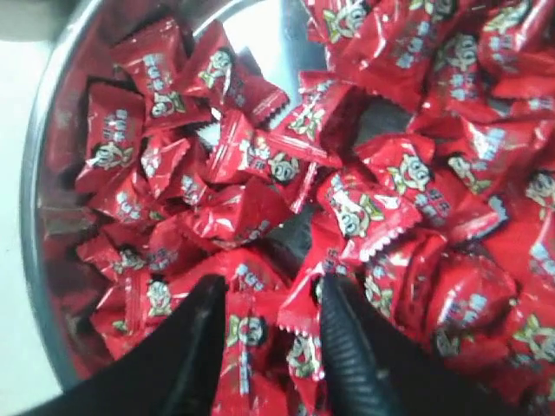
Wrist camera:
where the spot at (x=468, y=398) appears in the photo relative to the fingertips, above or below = below
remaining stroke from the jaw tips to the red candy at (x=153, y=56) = 0.078 metres
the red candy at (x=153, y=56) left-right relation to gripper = left
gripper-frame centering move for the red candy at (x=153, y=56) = left: 0.048 metres / up: 0.062 metres
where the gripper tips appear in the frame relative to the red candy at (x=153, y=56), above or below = below
